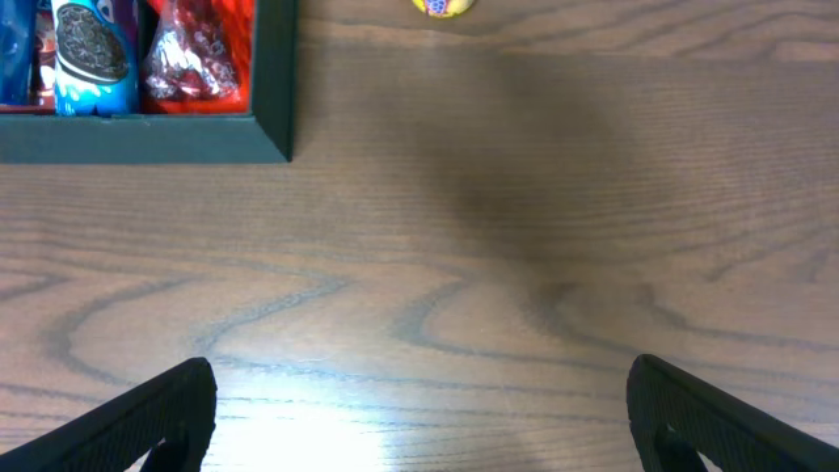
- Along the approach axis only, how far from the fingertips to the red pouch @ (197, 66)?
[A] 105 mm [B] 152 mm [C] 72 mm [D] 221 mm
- [D]
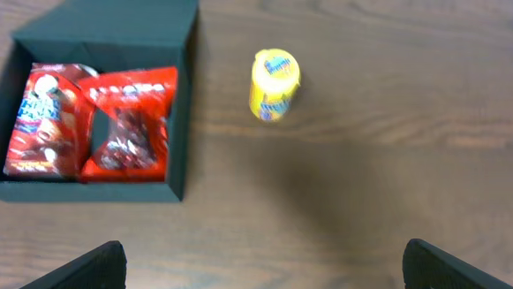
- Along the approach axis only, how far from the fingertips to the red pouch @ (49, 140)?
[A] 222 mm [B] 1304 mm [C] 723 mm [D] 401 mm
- [A]
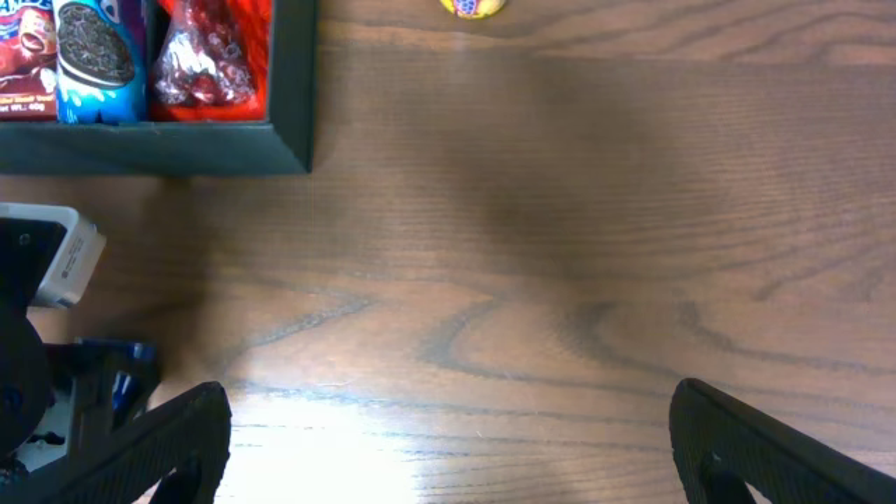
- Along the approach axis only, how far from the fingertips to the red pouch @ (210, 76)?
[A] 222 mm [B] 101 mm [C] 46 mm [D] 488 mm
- [A]
